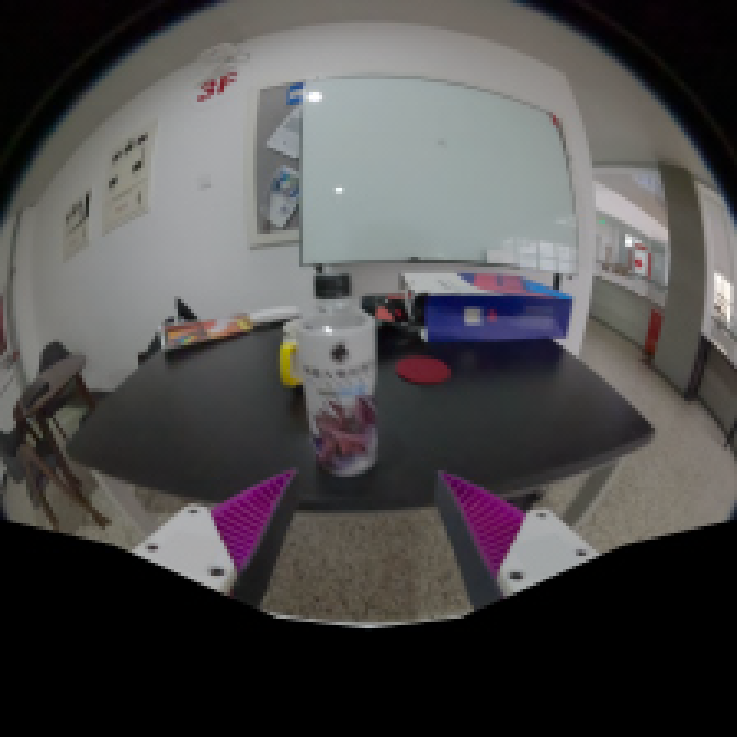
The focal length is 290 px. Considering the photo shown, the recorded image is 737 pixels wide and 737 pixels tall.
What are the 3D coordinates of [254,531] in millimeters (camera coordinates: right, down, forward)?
(-43, 62, 90)

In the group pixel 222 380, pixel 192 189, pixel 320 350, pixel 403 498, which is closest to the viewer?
pixel 320 350

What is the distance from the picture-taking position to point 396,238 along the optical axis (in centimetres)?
96.7

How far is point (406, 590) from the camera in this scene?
29.83 inches

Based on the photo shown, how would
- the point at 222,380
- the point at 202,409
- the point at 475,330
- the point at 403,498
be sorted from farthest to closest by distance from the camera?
1. the point at 475,330
2. the point at 222,380
3. the point at 202,409
4. the point at 403,498

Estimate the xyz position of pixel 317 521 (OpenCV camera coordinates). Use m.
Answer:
(-0.211, 0.629, 1.046)

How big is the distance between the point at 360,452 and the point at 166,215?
1.790m

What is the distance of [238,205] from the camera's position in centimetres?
122.3

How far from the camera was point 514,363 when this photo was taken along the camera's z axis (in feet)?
1.611

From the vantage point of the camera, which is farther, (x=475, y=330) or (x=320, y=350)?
(x=475, y=330)

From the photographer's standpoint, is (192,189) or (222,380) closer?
(222,380)

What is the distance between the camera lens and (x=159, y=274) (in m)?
1.338

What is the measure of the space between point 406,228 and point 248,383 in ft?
2.650

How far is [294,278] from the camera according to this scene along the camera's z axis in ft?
4.679

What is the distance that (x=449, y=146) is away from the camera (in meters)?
0.829

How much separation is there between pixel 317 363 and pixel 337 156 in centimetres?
99.2

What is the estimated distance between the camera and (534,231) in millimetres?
955

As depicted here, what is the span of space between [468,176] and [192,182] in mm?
1431

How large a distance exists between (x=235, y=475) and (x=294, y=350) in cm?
19.8

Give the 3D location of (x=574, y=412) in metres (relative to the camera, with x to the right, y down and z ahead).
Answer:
(0.303, 0.067, 0.341)

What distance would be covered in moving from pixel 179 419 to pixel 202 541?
1.155 feet

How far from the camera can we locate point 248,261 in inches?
53.79

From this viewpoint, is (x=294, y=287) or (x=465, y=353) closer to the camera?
(x=465, y=353)
